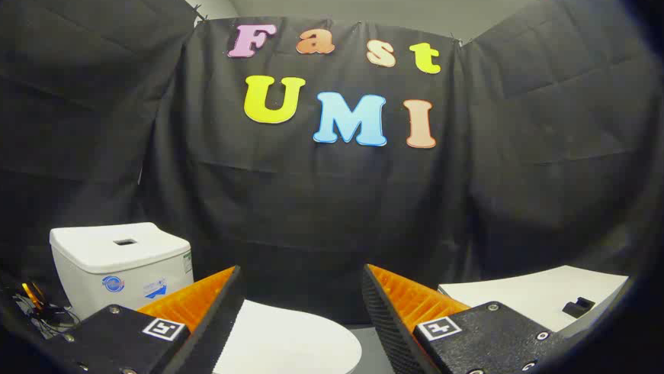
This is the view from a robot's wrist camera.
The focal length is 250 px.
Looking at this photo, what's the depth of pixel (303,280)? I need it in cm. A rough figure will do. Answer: The camera is 118 cm from pixel (303,280).
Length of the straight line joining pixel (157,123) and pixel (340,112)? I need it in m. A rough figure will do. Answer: ~0.95 m
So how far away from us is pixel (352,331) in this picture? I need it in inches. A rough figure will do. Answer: Its depth is about 46 in.
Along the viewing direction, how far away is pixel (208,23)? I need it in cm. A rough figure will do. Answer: Estimated at 105 cm.
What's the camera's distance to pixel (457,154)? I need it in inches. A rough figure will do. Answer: 45 in.
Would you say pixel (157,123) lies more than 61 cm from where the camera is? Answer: Yes.
